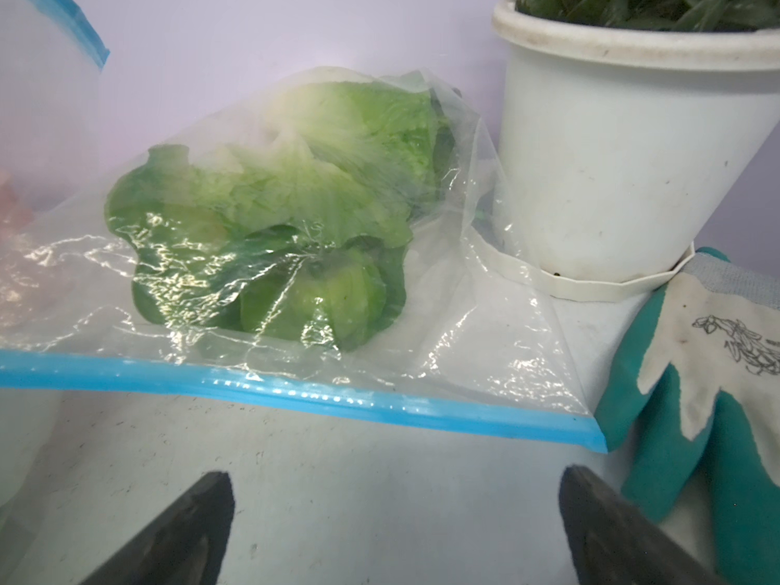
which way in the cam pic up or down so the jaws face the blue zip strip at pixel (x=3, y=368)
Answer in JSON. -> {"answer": "up"}
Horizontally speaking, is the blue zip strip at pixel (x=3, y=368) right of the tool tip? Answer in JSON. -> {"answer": false}
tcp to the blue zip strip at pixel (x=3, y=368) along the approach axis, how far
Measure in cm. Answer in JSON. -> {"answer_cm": 3.0}
